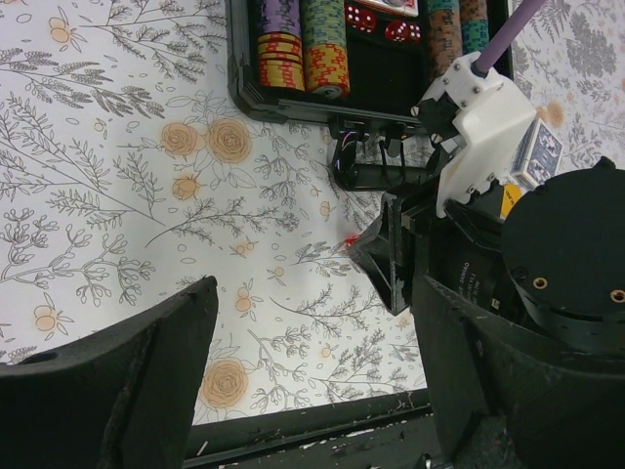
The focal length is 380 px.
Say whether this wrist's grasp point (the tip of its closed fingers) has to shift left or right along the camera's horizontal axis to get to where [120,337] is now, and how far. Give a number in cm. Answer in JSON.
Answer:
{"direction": "left", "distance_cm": 4.3}

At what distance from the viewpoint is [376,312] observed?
0.389m

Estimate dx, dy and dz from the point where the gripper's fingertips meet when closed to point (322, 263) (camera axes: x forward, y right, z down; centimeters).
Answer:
(21.3, 0.6, 0.7)

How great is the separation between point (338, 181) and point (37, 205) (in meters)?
0.235

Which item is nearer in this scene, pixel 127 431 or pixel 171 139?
pixel 127 431

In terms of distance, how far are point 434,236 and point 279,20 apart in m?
0.213

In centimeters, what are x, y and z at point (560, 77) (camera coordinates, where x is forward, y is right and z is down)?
(57.2, 36.5, -23.8)

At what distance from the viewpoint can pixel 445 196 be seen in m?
0.219

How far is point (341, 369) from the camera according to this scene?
1.201 feet

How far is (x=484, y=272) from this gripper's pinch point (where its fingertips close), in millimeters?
115

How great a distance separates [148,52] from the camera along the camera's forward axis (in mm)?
297

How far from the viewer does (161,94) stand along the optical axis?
0.985 ft

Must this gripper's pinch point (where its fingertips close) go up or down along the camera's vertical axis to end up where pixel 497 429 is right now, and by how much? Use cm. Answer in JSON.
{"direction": "down", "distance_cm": 2.1}

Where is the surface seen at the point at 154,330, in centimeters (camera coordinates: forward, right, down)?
(9.2, -4.0, 2.3)

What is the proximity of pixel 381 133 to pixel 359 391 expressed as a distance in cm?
25.4

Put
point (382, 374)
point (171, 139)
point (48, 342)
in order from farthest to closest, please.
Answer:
1. point (382, 374)
2. point (171, 139)
3. point (48, 342)

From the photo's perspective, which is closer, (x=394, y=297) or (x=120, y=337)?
(x=120, y=337)

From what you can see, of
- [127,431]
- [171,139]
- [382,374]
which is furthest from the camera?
[382,374]

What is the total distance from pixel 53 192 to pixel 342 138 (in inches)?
8.87

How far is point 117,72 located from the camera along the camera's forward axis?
0.938ft

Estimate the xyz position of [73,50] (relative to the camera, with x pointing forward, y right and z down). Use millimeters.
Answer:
(273, -177, -134)

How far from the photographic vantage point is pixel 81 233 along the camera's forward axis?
270mm

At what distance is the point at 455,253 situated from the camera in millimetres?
228

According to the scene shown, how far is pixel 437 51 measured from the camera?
39.8 centimetres

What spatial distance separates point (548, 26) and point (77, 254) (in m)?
0.675

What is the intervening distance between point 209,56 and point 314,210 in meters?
0.160
